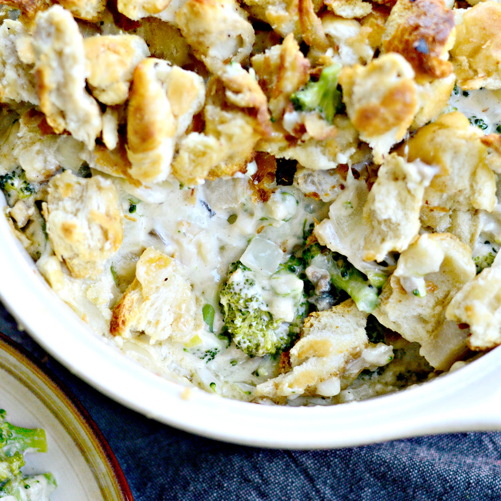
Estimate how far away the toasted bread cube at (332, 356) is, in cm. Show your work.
Edge pixels: (254, 393), (365, 325)
Actual size ~ 4.9 cm
Size in the image = sqrt((365 - 254)**2 + (393 - 325)**2) = 130 px
Focal length ~ 1210 px
Distance from the camera = focal length * actual size / size in the image = 1210 * 4.9 / 130 = 45.6 cm
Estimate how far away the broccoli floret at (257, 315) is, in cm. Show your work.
Edge pixels: (249, 268), (249, 355)
Actual size ~ 3.3 cm
Size in the image = 355 - 268 = 87 px
Distance from the camera = focal length * actual size / size in the image = 1210 * 3.3 / 87 = 45.9 cm
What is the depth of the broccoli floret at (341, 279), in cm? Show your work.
Edge pixels: (303, 256), (378, 296)
Actual size ~ 3.2 cm
Size in the image = sqrt((378 - 303)**2 + (296 - 256)**2) = 85 px
Distance from the camera = focal length * actual size / size in the image = 1210 * 3.2 / 85 = 45.6 cm
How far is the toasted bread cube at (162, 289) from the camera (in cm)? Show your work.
Edge pixels: (151, 247), (151, 343)
Actual size ~ 3.6 cm
Size in the image = 343 - 247 = 96 px
Distance from the camera = focal length * actual size / size in the image = 1210 * 3.6 / 96 = 45.4 cm
